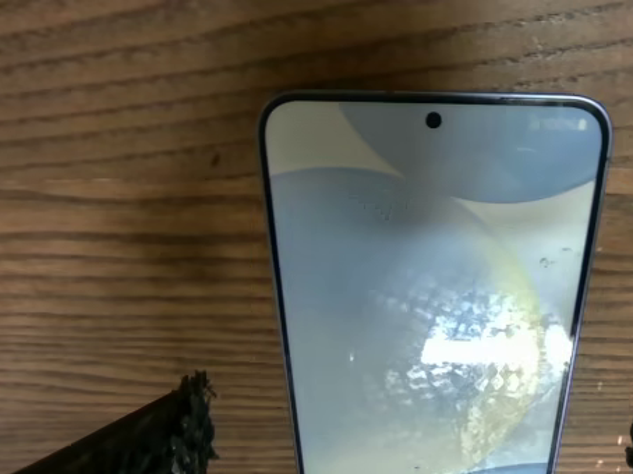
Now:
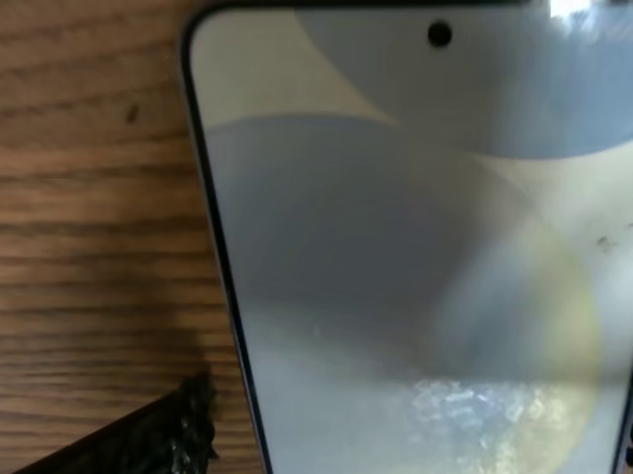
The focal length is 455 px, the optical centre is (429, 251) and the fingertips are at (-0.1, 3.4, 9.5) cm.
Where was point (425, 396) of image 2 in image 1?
[416, 369]
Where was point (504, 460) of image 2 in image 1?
[473, 421]
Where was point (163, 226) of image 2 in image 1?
[230, 239]
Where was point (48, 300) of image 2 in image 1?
[138, 290]
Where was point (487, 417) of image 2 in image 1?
[461, 386]
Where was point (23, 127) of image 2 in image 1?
[137, 167]
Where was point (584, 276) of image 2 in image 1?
[532, 285]
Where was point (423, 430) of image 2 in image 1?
[413, 395]
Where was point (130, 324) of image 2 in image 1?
[198, 310]
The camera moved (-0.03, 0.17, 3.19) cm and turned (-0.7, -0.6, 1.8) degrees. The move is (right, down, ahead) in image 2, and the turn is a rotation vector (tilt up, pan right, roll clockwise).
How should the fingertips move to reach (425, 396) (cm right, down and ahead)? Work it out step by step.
Match in image 1: (416, 369)
Lens distortion: small
With the camera's turn undone = (416, 369) rotated by (0.7, 0.6, -1.8) degrees = (424, 363)
Disparity in y = 363 - 396 = -33 px
Pixels from centre = 363 - 251 = 112 px
Depth = (focal length · move down - pixels from centre · move ahead) / disparity = (455 · 0.17 - 112 · 3.19) / (-33) = (77.35 - 357.28) / (-33) = -279.93 / (-33) = 8.5 cm
Right of the camera = (x - centre x) · depth / focal length = (425 - 429) · 8.5 / 455 = -0.1 cm
Down from the camera = (y - centre y) · depth / focal length = (396 - 251) · 8.5 / 455 = 2.7 cm
Offset = (right, down, depth) - fingertips = (-0.1, 2.7, 8.5) - (-0.1, 3.4, 9.5) = (0.0, -0.7, -1.0) cm
Between the fingers? maybe
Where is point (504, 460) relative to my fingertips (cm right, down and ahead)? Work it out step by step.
Match in image 1: (473, 421)
Lens distortion: small
With the camera's turn undone = (473, 421) rotated by (0.7, 0.6, -1.8) degrees = (483, 413)
Disparity in y = 413 - 460 = -47 px
Pixels from centre = 413 - 251 = 162 px
Depth = (focal length · move down - pixels from centre · move ahead) / disparity = (455 · 0.17 - 162 · 3.19) / (-47) = (77.35 - 516.78) / (-47) = -439.43 / (-47) = 9.3 cm
Right of the camera = (x - centre x) · depth / focal length = (504 - 429) · 9.3 / 455 = 1.5 cm
Down from the camera = (y - centre y) · depth / focal length = (460 - 251) · 9.3 / 455 = 4.3 cm
Offset = (right, down, depth) - fingertips = (1.5, 4.3, 9.3) - (-0.1, 3.4, 9.5) = (1.6, 0.9, -0.2) cm
Between the fingers? yes
